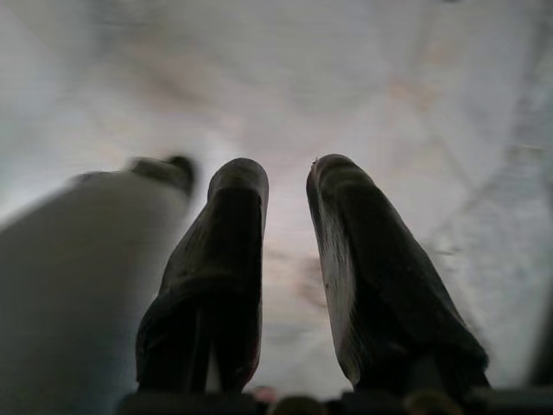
How far is the spot at pixel x=486, y=60 from where the picture was taken?
A) 0.209 m
B) 0.744 m
C) 0.395 m
D) 0.111 m
B) 0.744 m

Distance of the spot at pixel x=458, y=265 from the lens?
A) 0.381 m
B) 0.188 m
C) 0.770 m
D) 1.560 m
C) 0.770 m

dist the spot at pixel x=511, y=258 to the spot at pixel x=497, y=228?
A) 0.085 m
B) 0.041 m
A) 0.085 m

How distant is the spot at pixel x=490, y=327 from the spot at pixel x=458, y=265?
A) 0.118 m
B) 0.182 m
B) 0.182 m

Distance of the spot at pixel x=511, y=258 from the lens?
A) 0.794 m
B) 0.513 m
A) 0.794 m

I'd like the distance from the camera to the spot at pixel x=487, y=226.
A) 0.770 m
B) 0.424 m
C) 0.233 m
A) 0.770 m

does the spot at pixel x=355, y=170 sit further than 0.04 m away from the lens
A) Yes
B) No
A) Yes

What depth does the camera see the spot at pixel x=490, y=327 at?
A) 0.811 m
B) 1.590 m
A) 0.811 m

